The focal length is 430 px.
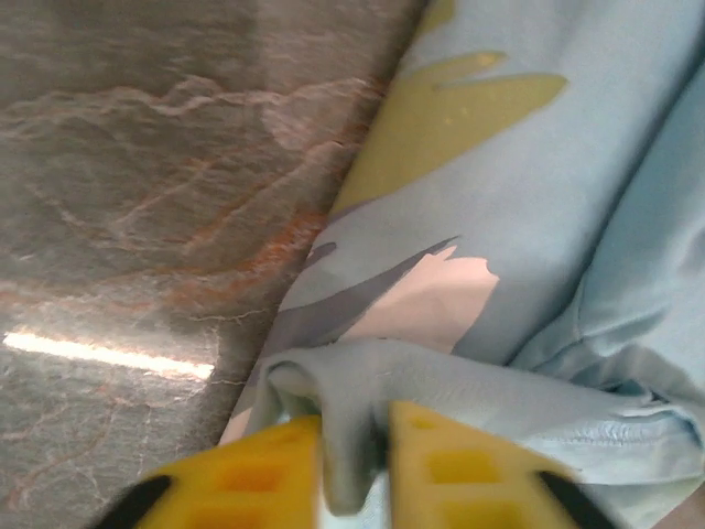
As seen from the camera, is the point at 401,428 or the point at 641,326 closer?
the point at 401,428

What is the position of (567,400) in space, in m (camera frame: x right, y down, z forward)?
(0.060, 0.037, 0.117)

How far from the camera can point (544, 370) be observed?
0.394ft

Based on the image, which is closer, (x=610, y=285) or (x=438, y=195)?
(x=438, y=195)

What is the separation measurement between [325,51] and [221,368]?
7.4cm

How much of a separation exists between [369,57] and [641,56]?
0.195ft

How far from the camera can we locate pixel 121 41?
68 mm

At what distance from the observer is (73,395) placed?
9.4 centimetres

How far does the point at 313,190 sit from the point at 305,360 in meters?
0.035

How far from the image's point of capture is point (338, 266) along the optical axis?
9.0 cm

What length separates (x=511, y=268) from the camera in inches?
4.29

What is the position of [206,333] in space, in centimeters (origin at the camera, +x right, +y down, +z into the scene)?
(-3.2, 1.5, 9.8)

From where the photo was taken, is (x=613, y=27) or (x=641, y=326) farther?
(x=641, y=326)

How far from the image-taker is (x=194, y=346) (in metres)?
0.099

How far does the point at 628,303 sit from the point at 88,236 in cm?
12.5

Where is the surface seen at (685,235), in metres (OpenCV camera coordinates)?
(0.080, -0.007, 0.101)

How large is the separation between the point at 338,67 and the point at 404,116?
0.61 inches

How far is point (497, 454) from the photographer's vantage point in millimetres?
67

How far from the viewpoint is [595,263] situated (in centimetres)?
11.6

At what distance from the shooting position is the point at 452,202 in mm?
92
